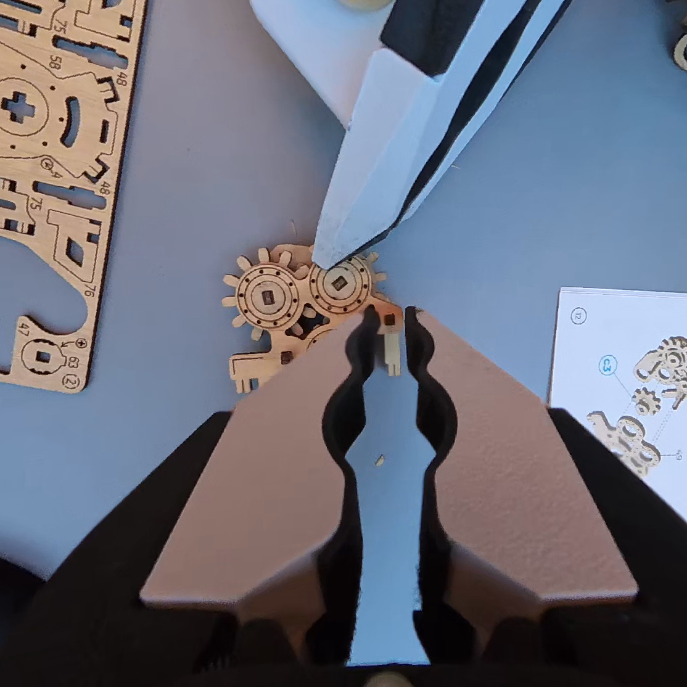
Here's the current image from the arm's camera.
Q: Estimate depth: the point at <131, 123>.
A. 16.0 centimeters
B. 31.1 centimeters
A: A
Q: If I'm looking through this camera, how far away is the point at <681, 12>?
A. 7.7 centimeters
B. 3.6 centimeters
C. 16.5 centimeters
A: C
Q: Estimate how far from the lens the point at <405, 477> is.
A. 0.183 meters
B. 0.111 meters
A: A
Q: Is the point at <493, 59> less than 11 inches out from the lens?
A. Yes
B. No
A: A
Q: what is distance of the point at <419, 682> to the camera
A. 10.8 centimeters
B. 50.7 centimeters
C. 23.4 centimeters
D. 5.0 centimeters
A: D
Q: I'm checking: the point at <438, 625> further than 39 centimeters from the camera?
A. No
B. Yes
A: A
